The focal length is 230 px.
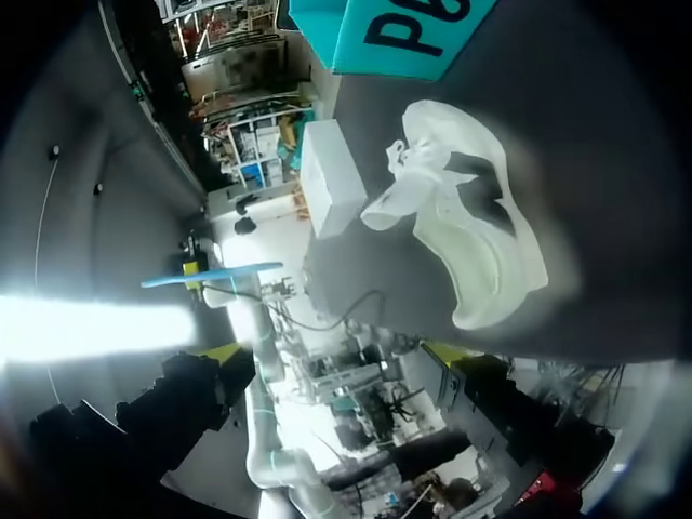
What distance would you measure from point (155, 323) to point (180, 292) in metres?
2.326

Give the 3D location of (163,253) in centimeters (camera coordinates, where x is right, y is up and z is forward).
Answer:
(-302.1, 15.6, 310.5)

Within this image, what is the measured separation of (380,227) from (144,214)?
12.940 ft

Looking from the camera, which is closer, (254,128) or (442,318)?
(442,318)

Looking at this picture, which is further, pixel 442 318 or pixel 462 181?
pixel 442 318

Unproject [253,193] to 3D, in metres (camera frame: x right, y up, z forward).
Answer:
(-2.020, 1.649, 4.990)

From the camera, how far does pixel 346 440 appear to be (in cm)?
325.1

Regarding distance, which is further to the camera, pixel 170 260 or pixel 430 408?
pixel 170 260

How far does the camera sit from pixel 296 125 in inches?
114.80

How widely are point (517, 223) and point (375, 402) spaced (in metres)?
3.470

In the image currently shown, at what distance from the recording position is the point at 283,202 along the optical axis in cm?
507.9

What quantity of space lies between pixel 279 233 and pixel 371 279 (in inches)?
174.23

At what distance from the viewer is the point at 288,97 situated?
2820 millimetres

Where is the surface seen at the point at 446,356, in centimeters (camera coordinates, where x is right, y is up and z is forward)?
(4.4, -3.8, 8.1)

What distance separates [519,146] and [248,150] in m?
4.264

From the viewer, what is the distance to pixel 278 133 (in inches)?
126.04

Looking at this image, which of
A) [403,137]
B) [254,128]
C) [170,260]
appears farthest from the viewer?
[170,260]

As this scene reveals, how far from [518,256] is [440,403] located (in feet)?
0.574

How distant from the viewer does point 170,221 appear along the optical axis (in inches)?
137.19

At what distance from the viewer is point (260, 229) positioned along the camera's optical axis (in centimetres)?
484.7

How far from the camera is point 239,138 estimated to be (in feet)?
10.346

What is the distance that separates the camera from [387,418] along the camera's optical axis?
282.7 centimetres

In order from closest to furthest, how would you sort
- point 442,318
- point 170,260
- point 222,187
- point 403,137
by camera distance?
1. point 403,137
2. point 442,318
3. point 170,260
4. point 222,187
